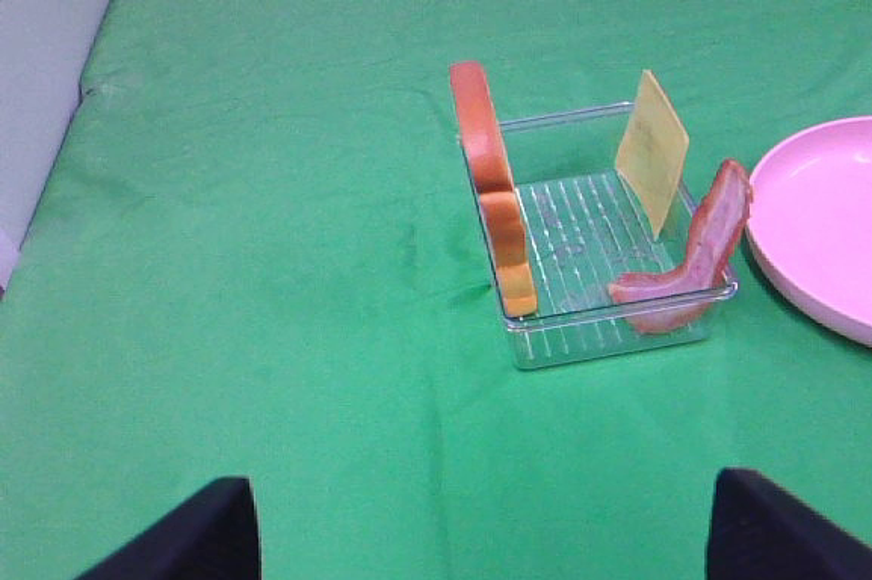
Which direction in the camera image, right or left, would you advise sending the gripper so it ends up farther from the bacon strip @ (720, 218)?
Left.
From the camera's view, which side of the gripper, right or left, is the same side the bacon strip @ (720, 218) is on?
Right.
